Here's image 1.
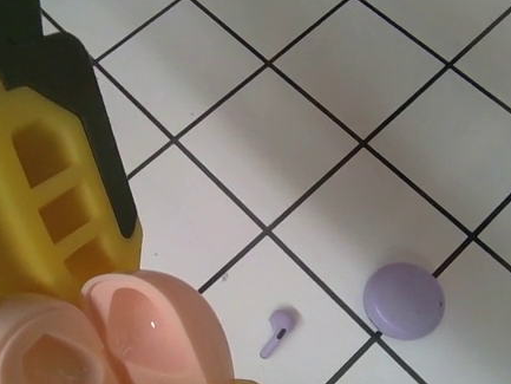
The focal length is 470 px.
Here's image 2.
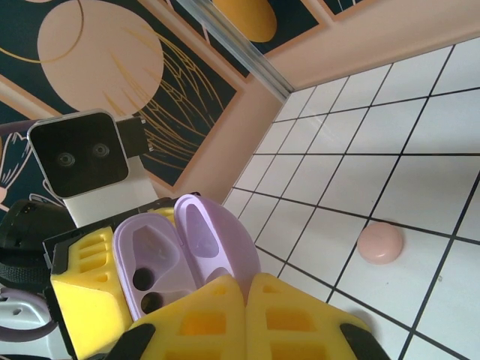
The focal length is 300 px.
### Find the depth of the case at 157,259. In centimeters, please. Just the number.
10.3

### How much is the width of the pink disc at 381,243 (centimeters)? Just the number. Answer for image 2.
5.0

